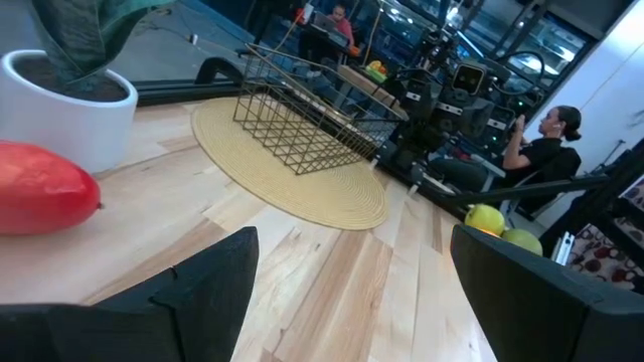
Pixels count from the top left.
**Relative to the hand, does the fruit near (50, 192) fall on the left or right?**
Left

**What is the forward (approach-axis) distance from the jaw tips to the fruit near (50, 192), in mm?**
102 mm

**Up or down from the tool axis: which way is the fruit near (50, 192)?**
Down

